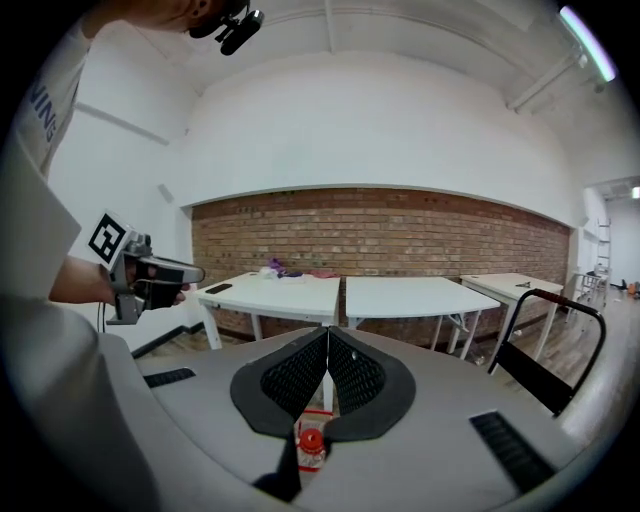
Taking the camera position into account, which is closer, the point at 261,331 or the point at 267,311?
the point at 267,311

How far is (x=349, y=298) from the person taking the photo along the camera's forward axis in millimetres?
740

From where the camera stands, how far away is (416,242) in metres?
1.077

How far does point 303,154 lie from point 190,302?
1926mm

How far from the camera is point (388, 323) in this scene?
3.815ft

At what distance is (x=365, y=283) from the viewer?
0.993 m

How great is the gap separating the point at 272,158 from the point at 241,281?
0.948 meters

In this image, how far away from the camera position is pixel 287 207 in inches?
46.53

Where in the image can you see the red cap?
(311, 441)

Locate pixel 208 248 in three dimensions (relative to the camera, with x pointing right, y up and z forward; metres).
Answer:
(-1.229, 0.070, 1.335)

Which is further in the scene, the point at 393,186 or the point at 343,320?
the point at 343,320

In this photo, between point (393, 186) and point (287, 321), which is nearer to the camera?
point (393, 186)

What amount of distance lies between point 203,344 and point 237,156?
1.843 m

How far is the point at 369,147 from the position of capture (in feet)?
3.033

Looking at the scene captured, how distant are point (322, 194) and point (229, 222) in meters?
0.909

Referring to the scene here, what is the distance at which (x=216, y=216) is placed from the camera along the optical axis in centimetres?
128.4

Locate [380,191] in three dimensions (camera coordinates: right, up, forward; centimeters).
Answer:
(40.7, 48.9, 107.8)

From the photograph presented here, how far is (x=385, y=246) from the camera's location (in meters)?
1.111
